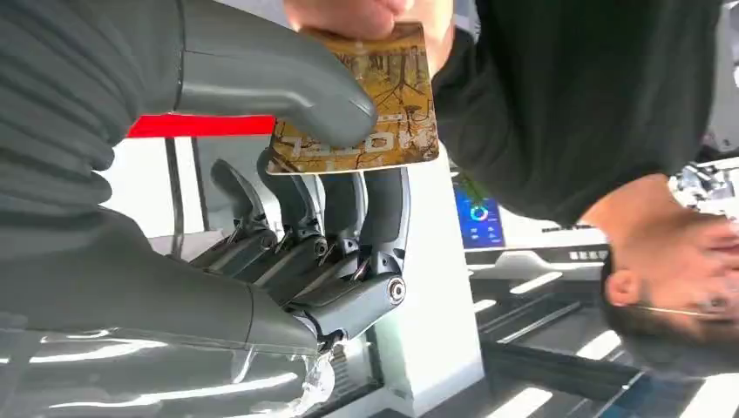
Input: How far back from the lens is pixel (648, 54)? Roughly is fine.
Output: Approximately 44 centimeters
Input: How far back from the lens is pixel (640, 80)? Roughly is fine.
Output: Approximately 45 centimeters
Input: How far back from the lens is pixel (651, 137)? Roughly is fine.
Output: Approximately 48 centimeters
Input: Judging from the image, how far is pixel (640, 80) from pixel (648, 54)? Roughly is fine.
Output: Approximately 3 centimeters
